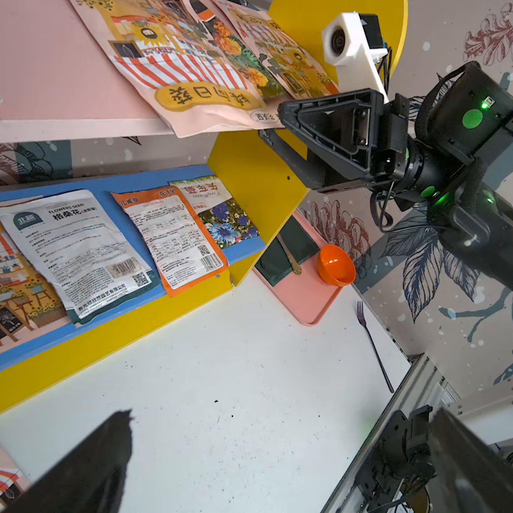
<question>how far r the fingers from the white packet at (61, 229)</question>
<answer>about 15.7 inches</answer>
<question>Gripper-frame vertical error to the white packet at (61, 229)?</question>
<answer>down 2.5 inches</answer>
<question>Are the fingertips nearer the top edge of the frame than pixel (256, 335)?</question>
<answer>no</answer>
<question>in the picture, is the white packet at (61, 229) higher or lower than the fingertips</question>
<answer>higher</answer>
